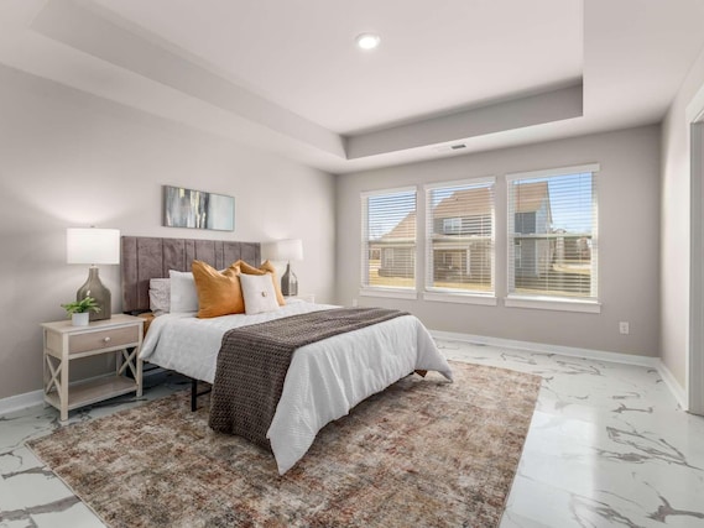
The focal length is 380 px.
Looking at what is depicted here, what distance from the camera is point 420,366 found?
3.30m

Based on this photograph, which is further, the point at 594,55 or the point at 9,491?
the point at 594,55

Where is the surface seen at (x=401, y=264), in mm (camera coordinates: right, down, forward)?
(715, 3, 5526)

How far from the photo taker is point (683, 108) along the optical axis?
292 centimetres

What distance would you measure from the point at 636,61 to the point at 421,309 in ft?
11.4

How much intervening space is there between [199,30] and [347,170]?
314cm

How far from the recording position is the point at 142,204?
3.51 metres

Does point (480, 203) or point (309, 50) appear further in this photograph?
point (480, 203)

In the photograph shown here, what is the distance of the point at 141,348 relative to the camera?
9.71 ft

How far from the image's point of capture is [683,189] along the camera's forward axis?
2.94 metres

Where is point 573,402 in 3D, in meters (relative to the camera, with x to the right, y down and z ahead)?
(1.68, 1.05, 2.91)

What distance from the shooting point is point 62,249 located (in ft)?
9.78

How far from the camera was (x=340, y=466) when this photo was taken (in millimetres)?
2017

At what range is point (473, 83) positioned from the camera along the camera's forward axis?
139 inches

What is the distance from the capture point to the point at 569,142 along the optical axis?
425 centimetres

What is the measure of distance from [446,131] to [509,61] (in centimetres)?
120

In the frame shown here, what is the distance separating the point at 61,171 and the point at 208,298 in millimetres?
1493

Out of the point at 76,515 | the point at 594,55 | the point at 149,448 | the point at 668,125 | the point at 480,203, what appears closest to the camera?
the point at 76,515

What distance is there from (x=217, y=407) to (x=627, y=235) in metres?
4.19

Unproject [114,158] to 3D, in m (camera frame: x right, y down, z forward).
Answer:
(-2.05, -0.91, 3.28)

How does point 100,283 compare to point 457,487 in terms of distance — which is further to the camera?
point 100,283

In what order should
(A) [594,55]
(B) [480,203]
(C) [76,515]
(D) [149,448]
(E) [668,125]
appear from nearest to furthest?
(C) [76,515]
(D) [149,448]
(A) [594,55]
(E) [668,125]
(B) [480,203]

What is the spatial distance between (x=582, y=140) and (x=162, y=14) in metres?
4.12
